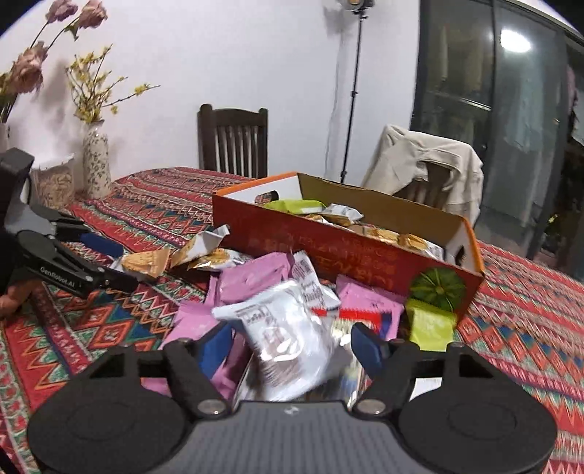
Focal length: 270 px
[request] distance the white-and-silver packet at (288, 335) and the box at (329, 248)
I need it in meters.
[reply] 0.145
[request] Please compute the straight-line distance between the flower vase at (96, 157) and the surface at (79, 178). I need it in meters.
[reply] 0.136
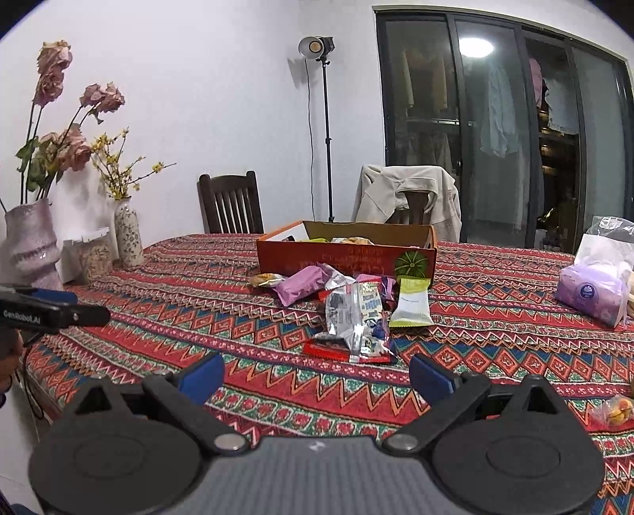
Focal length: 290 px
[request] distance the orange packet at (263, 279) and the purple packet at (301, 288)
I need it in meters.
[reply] 0.086
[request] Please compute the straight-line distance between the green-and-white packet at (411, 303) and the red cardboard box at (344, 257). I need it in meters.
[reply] 0.160
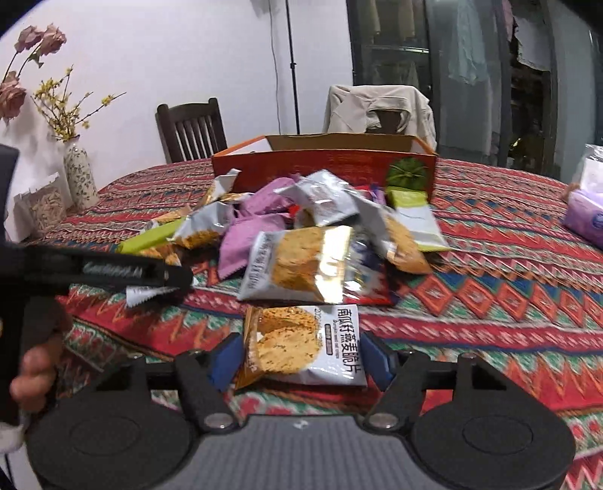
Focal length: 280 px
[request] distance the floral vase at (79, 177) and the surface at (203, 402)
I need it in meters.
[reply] 0.718
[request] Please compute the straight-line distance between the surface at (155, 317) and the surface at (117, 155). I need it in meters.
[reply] 0.828
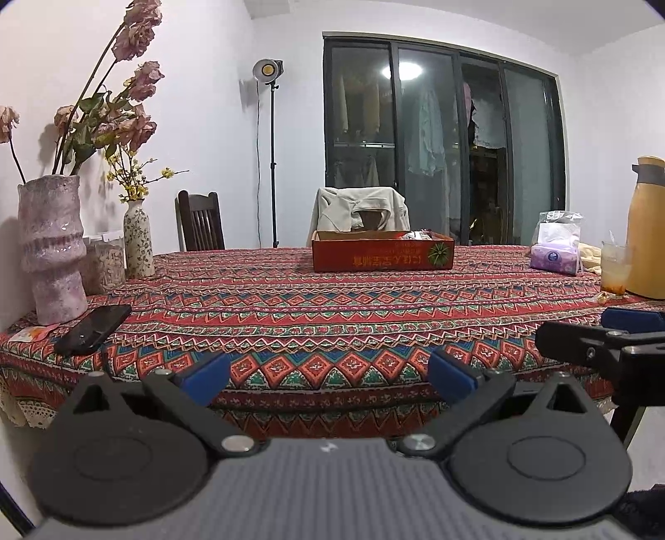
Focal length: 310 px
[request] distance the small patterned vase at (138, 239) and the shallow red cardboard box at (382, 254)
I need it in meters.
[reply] 0.577
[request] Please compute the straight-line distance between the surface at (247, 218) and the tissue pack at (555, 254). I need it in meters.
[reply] 1.768
